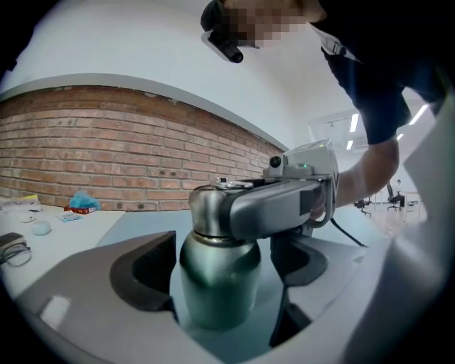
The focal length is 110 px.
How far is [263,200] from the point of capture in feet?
0.165

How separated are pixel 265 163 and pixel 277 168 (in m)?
0.998

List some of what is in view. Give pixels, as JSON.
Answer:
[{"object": "green bottle", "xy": [217, 284]}]

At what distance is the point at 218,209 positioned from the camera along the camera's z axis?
6.6 centimetres

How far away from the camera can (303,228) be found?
9.9 cm

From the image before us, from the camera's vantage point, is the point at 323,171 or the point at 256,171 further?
the point at 256,171

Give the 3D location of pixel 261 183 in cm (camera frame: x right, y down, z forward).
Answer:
(4.4, 0.1, 14.1)

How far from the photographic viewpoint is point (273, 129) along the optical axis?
965 mm

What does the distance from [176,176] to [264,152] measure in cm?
88.7

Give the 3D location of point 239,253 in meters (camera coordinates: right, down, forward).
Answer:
(0.009, 0.061, 0.082)

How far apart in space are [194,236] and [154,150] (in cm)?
54.7

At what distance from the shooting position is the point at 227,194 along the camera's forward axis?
0.067 m

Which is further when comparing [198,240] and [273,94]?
[273,94]

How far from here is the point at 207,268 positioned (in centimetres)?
7.6

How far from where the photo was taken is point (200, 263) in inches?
3.10

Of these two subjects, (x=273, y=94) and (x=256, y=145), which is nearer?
(x=256, y=145)

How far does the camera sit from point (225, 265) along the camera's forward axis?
77mm

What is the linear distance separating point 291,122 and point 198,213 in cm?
186.7
